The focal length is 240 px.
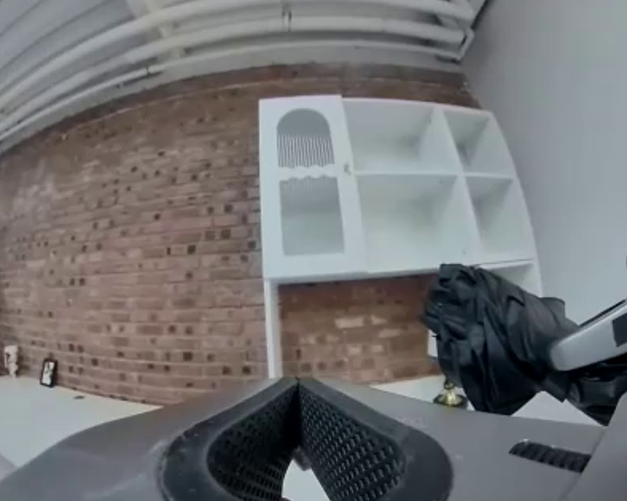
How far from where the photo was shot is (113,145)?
3.406 feet

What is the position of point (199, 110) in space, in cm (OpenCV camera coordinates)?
(-59.2, -75.8, 109.9)

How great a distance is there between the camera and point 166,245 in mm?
953

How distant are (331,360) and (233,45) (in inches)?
63.27

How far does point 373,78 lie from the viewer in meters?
1.198

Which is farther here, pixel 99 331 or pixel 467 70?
pixel 467 70

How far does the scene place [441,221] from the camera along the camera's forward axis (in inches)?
35.32

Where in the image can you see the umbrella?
[502,353]

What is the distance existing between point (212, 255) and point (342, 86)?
1.107m

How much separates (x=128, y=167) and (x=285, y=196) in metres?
0.972

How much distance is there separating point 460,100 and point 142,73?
1.845 m

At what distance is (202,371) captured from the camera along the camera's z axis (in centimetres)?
86.2

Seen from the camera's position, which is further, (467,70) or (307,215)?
(467,70)

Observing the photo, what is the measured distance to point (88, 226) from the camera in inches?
37.08

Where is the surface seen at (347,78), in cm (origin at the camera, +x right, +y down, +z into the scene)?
(20.5, -95.7, 118.6)

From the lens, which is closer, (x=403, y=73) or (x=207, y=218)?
(x=207, y=218)

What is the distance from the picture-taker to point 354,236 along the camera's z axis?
2.249ft

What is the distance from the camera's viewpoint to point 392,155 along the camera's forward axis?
101.9 cm
